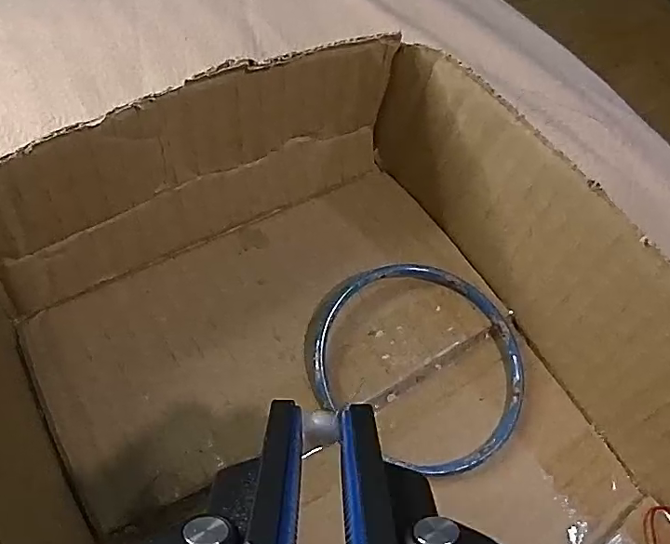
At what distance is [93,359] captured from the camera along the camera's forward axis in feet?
0.55

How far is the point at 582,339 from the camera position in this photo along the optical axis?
17.6cm

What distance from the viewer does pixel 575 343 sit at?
7.01 inches

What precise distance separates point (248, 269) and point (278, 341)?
0.095ft

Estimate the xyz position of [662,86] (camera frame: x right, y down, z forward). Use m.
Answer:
(0.631, -0.355, 0.937)

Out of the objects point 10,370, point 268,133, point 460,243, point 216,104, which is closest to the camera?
point 10,370

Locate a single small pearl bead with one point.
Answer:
[320, 426]

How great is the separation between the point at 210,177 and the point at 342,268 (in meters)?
0.06

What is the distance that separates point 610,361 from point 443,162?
3.54 inches

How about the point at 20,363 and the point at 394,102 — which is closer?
the point at 20,363

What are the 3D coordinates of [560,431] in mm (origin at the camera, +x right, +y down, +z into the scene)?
(76, 53, 177)

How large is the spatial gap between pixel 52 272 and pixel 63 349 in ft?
0.08

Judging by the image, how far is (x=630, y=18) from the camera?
1089 mm

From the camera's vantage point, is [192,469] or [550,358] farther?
[550,358]

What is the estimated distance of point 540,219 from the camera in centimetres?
17.5

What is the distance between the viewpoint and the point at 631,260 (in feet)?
0.50

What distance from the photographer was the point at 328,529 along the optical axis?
0.15 metres

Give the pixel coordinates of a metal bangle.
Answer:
(413, 371)

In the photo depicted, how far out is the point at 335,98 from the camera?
0.19 metres
